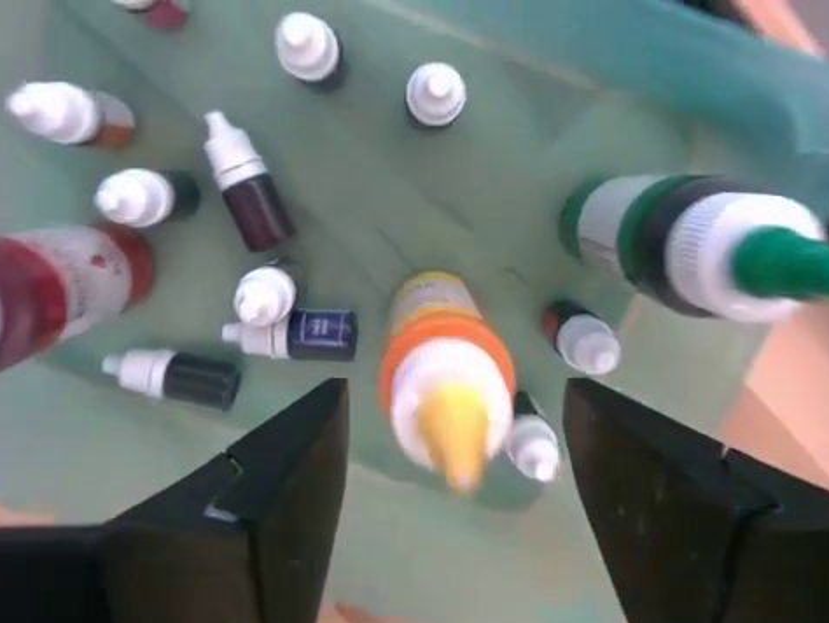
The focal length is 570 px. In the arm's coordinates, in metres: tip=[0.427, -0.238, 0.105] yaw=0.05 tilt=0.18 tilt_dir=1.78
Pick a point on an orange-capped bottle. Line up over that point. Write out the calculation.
Orange-capped bottle: pixel (445, 375)
Where the gripper would land: (469, 397)
Offset right in the picture: about -0.005 m
Offset up in the picture: about 0.002 m
Picture right, in the arm's axes = (cos(yaw), sin(yaw)) = (cos(0.05), sin(0.05)) = (0.999, 0.050)
Picture up, in the arm's axes = (-sin(yaw), cos(yaw)) = (-0.050, 0.999)
Move = offset right * picture right + offset up * picture up = -0.005 * (0.999, 0.050) + 0.002 * (-0.050, 0.999) = (-0.005, 0.002) m
Target = tip + move = (0.427, -0.238) + (-0.005, 0.002) = (0.422, -0.236) m
Distance to move = sqrt((-0.005)^2 + 0.002^2) = 0.005 m
Lined up before the move (within 0.02 m)? 0.005 < 0.02, so yes
